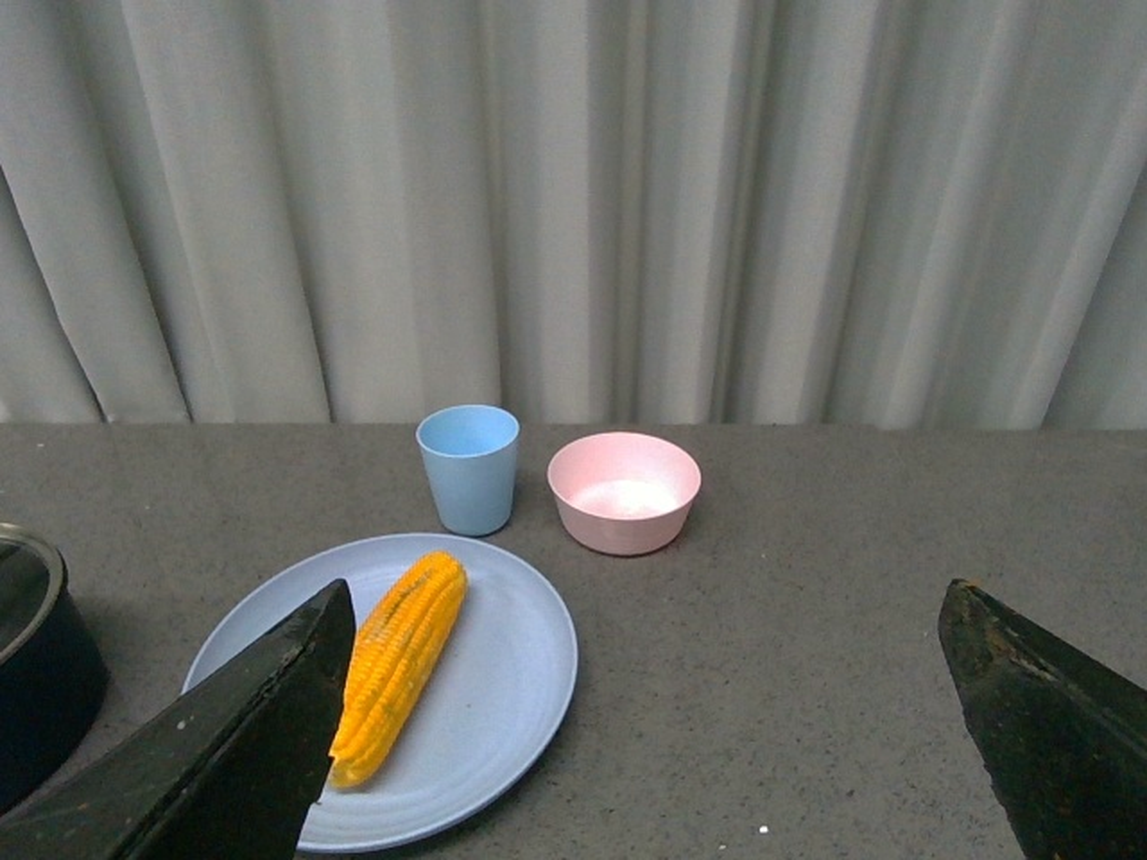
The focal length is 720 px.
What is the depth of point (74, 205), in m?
0.587
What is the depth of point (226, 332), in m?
0.660
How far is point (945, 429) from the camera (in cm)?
72.1
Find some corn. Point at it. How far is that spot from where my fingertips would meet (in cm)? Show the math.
Where the fingertips would meet: at (630, 598), depth ≈ 10.0 cm
Corn: at (398, 665), depth ≈ 39.1 cm
Forward = object depth - fingertip depth = 39.1 - 10.0 = 29.1 cm
Right of the fingertips ≈ -10.5 cm
Down from the fingertips ≈ 10.2 cm
Total distance = √(forward² + right² + down²) = √(29.1² + (-10.5)² + 10.2²) = 32.6 cm
